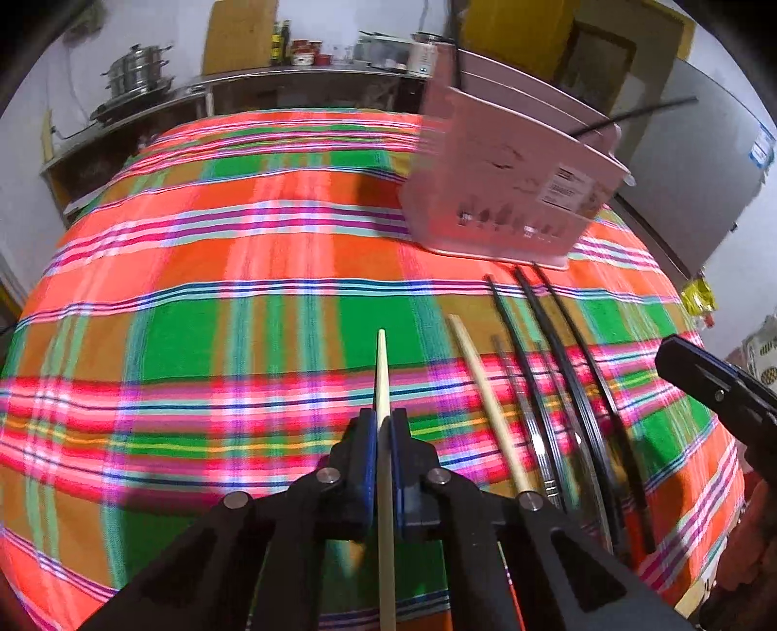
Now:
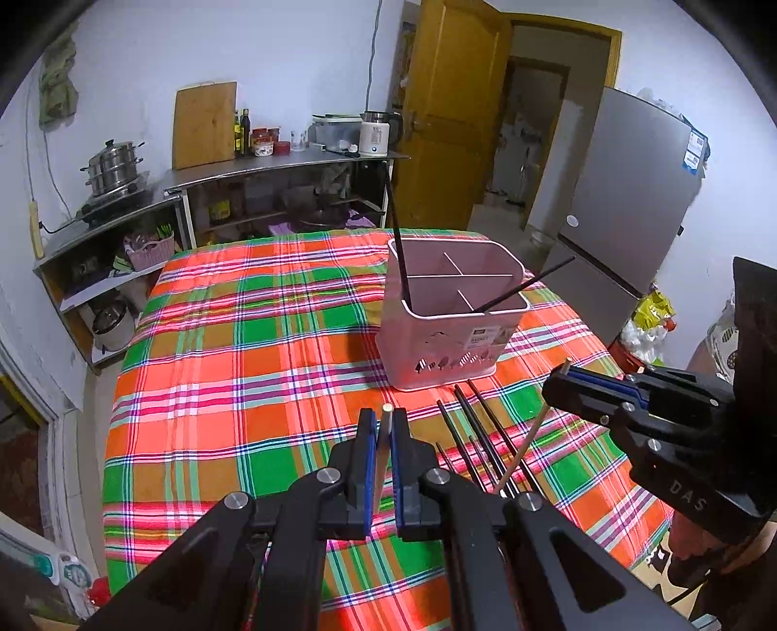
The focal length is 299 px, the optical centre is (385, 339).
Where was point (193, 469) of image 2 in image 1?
[80, 328]
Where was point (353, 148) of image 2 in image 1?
[401, 67]
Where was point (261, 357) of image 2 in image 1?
[230, 190]
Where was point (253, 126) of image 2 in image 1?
[293, 38]
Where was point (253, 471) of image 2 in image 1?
[150, 335]
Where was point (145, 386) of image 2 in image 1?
[81, 233]
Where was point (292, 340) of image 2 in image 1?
[278, 173]
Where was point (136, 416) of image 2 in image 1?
[57, 267]
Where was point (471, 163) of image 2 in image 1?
hidden
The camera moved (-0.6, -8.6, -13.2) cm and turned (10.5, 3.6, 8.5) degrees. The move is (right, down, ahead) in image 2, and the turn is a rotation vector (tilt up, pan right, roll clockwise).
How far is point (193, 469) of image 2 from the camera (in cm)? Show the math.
In image 1: (80, 328)
Lens distortion: too large to triangulate
Estimated depth ≈ 22.9 cm
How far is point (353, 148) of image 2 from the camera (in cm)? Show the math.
In image 1: (401, 67)
Lens distortion: too large to triangulate
Estimated depth ≈ 129.7 cm
